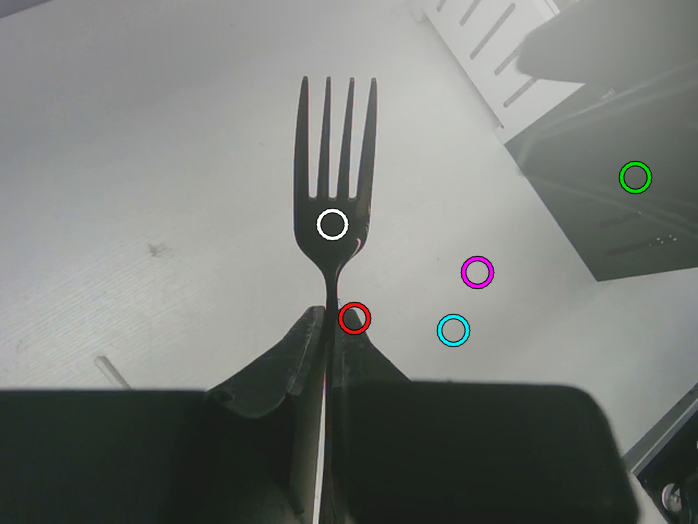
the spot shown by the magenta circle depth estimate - 45.1 cm
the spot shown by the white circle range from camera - 13.6 cm
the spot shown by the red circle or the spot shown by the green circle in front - the spot shown by the green circle
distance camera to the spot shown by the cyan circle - 43.6 cm
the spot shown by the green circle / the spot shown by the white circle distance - 8.4 cm
